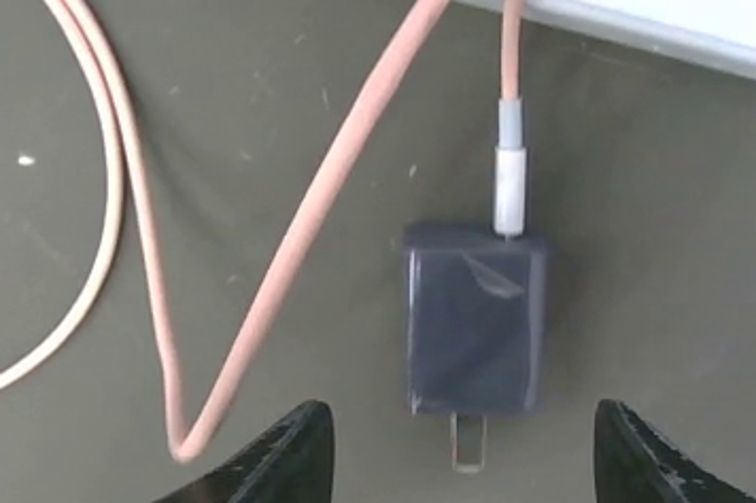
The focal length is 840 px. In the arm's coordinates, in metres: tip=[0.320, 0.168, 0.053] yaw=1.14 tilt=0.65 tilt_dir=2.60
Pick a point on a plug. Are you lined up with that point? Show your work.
Plug: pixel (472, 281)
Going straight down, the gripper lands at: (458, 398)
Offset right in the picture ≈ 0.003 m
Offset up in the picture ≈ 0.023 m
Picture right, in the arm's axes = (cos(yaw), sin(yaw)) = (cos(1.14), sin(1.14)) = (0.418, 0.909)
Picture up, in the arm's axes = (-sin(yaw), cos(yaw)) = (-0.909, 0.418)
Move = offset right · picture right + offset up · picture up = 0.003 · (0.418, 0.909) + 0.023 · (-0.909, 0.418) = (-0.020, 0.012) m
Goal = tip + move = (0.320, 0.168) + (-0.020, 0.012) = (0.300, 0.180) m
Distance to move = √((-0.020)² + 0.012²) = 0.023 m
Lined up (within 0.02 m)? 0.023 ≥ 0.02, so no
